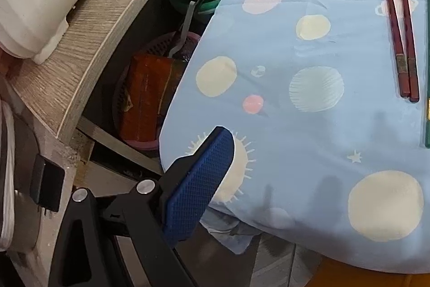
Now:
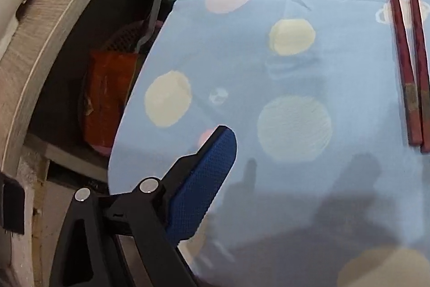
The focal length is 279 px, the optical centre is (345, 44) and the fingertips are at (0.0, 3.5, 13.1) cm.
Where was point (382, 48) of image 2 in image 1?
[380, 32]
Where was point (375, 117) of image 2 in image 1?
[376, 78]
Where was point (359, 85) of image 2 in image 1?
[363, 57]
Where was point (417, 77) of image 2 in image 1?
[406, 49]
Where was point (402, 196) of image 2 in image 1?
[397, 133]
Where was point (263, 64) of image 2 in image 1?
[292, 47]
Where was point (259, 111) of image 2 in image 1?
[290, 79]
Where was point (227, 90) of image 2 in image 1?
[265, 66]
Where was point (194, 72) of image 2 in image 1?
[238, 55]
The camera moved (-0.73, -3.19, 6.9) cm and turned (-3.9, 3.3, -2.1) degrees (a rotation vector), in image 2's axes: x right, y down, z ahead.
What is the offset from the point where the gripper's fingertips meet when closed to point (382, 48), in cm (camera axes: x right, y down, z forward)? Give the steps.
Same point in image 1: (380, 32)
Lens distortion: small
Without the rotation = (380, 32) rotated by (3.9, -3.3, 2.1) degrees = (365, 14)
Parallax in y = 14 − 48 = -34 px
Pixels from centre = 14 − 44 = -30 px
Depth = (focal length × move down − pixels from centre × move ahead) / parallax = (279 × (-3.19) − (-30) × 6.9) / (-34) = (-890.01 − (-207)) / (-34) = -683.01 / (-34) = 20.1 cm
Right of the camera = (x − centre x) × depth / focal length = (382 − 345) × 20.1 / 279 = 2.7 cm
Down from the camera = (y − centre y) × depth / focal length = (48 − 44) × 20.1 / 279 = 0.3 cm
Offset = (right, down, depth) − fingertips = (2.7, 0.3, 20.1) − (0.0, 3.5, 13.1) = (2.7, -3.2, 7.0) cm
Between the fingers? no
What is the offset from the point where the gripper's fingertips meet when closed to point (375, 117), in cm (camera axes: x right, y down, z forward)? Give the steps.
Same point in image 1: (376, 78)
Lens distortion: small
Without the rotation = (376, 78) rotated by (3.9, -3.3, 2.1) degrees = (359, 60)
Parallax in y = 60 − 117 = -57 px
Pixels from centre = 60 − 44 = 16 px
Depth = (focal length × move down − pixels from centre × move ahead) / parallax = (279 × (-3.19) − 16 × 6.9) / (-57) = (-890.01 − 110.4) / (-57) = -1000.41 / (-57) = 17.6 cm
Right of the camera ≈ 2.0 cm
Down from the camera ≈ 4.7 cm
Offset = (right, down, depth) − fingertips = (2.0, 4.7, 17.6) − (0.0, 3.5, 13.1) = (2.0, 1.2, 4.5) cm
Between the fingers? no
